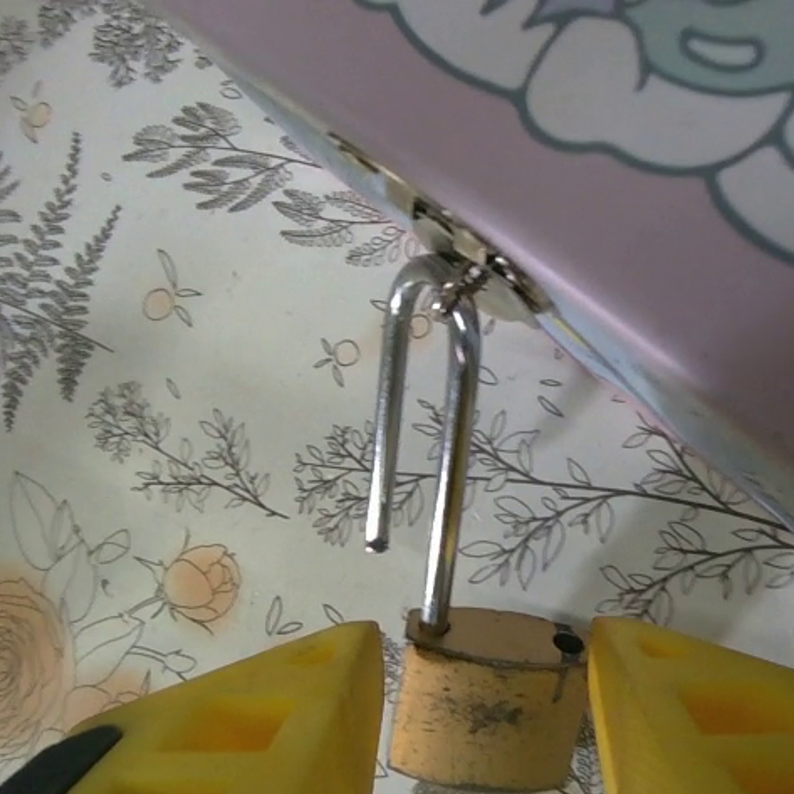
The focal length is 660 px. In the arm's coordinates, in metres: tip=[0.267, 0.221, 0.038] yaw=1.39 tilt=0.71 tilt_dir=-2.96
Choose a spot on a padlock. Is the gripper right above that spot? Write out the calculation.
Padlock: pixel (482, 714)
Where the gripper would land: (486, 652)
Gap right in the picture: about -0.002 m
Gap up in the picture: about -0.008 m
Picture right, in the arm's axes = (cos(yaw), sin(yaw)) = (cos(1.39), sin(1.39)) = (0.180, 0.984)
Picture up, in the arm's axes = (-sin(yaw), cos(yaw)) = (-0.984, 0.180)
Move = gap right * picture right + gap up * picture up = -0.002 * (0.180, 0.984) + (-0.008) * (-0.984, 0.180) = (0.008, -0.003) m
Goal = tip + move = (0.267, 0.221) + (0.008, -0.003) = (0.275, 0.218) m
Distance to move = sqrt(0.008^2 + (-0.003)^2) = 0.009 m
Lined up (within 0.02 m)? 0.009 < 0.02, so yes
